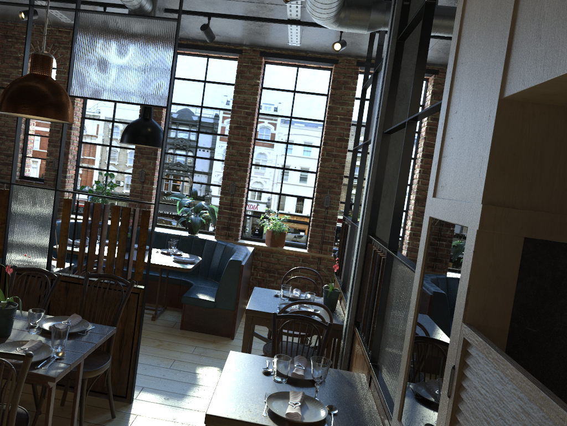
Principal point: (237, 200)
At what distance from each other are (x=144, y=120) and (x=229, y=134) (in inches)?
53.1

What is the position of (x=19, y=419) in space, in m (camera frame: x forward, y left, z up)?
(2.27, 1.01, -1.01)

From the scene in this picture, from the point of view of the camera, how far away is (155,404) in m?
3.49

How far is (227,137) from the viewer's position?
6.60 meters

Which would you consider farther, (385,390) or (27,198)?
(27,198)

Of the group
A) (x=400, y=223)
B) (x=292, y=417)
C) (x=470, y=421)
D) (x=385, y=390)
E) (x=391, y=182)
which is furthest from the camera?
(x=391, y=182)

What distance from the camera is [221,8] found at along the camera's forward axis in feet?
16.2

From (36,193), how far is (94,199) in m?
3.15

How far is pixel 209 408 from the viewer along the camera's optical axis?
2.04 m

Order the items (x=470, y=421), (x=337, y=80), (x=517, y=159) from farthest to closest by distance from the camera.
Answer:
(x=337, y=80) → (x=517, y=159) → (x=470, y=421)

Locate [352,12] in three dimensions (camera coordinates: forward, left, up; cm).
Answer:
(361, -85, 139)

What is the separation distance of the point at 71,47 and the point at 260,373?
8.15ft

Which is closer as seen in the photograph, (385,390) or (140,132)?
(385,390)

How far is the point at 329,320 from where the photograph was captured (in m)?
3.57

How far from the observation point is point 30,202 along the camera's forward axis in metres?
3.50

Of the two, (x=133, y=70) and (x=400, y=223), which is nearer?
(x=400, y=223)

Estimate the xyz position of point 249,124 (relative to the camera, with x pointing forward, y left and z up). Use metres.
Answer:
(6.26, -0.16, 0.97)

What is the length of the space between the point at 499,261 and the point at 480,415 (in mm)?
397

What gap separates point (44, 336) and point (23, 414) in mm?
393

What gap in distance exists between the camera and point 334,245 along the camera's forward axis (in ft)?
21.3

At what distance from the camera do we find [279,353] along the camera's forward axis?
11.7 feet

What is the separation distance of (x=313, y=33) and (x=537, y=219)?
4.46m

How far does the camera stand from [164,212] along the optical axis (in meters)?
6.75
